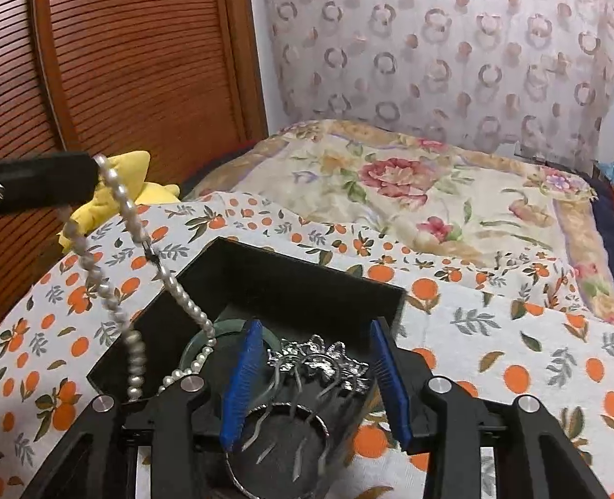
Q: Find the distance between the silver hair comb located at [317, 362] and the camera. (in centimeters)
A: About 18.1 centimetres.
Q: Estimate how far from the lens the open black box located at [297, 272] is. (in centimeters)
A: About 17.9 centimetres.
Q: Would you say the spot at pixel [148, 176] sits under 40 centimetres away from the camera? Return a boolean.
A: False
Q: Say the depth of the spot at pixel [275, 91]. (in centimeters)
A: About 202.4 centimetres.
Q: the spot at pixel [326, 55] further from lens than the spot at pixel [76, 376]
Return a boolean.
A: True
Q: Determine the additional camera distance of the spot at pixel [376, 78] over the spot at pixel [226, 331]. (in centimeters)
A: About 148.7 centimetres.
